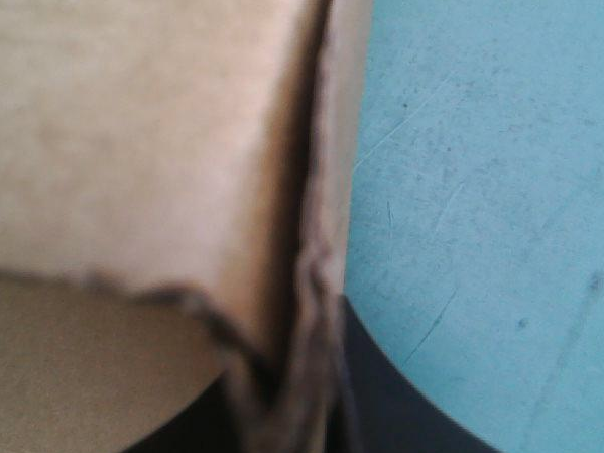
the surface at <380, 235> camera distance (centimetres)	23.9
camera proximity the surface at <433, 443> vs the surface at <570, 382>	surface at <433, 443>
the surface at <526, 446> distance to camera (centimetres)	21.9
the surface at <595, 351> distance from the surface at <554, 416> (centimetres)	3.3
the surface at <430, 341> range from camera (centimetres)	22.9
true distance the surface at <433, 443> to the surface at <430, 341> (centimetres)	17.1
